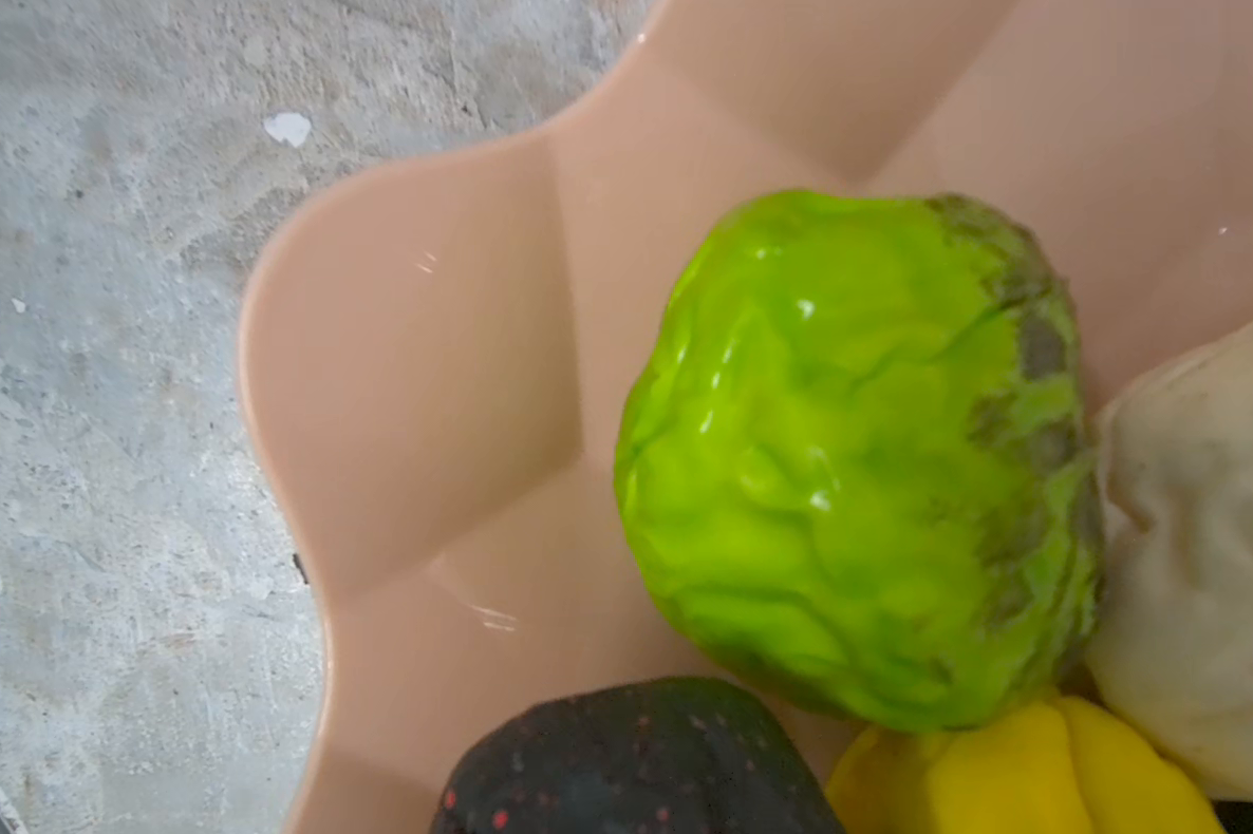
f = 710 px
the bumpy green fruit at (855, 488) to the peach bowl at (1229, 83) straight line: 10.4 centimetres
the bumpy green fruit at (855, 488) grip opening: 6.0 centimetres
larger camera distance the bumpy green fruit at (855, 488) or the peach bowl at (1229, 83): The peach bowl
